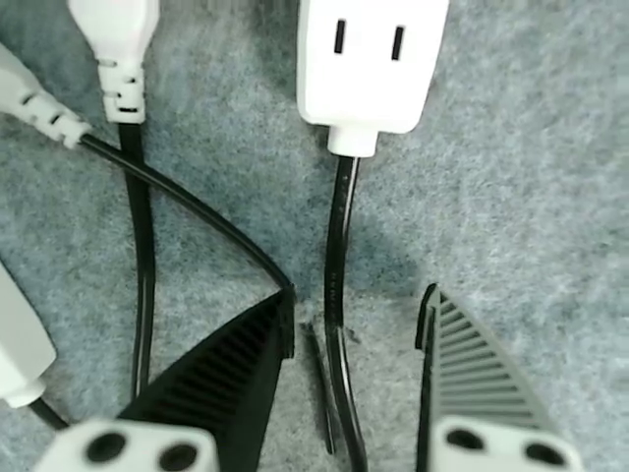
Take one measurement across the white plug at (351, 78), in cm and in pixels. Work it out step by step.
Physical size ≈ 2.9 cm
Endpoints: (298, 78), (430, 78)
Apparent size = 430 − 298 = 132 px
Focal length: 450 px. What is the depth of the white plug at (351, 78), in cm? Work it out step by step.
Depth = focal length × physical size ÷ apparent size = 450 × 2.9 ÷ 132 = 9.9 cm
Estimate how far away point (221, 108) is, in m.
0.120
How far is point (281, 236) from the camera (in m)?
0.129
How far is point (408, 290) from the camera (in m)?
0.131
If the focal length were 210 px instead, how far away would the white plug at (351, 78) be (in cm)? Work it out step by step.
Depth = focal length × physical size ÷ apparent size = 210 × 2.9 ÷ 132 = 4.6 cm
